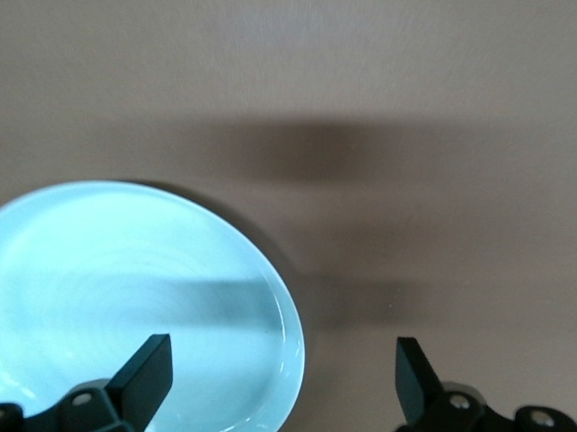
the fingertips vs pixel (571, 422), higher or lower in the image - higher
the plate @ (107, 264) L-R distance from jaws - 0.10 m left
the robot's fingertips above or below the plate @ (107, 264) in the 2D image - below
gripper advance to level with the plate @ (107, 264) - 0.04 m
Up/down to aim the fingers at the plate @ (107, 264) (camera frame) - up
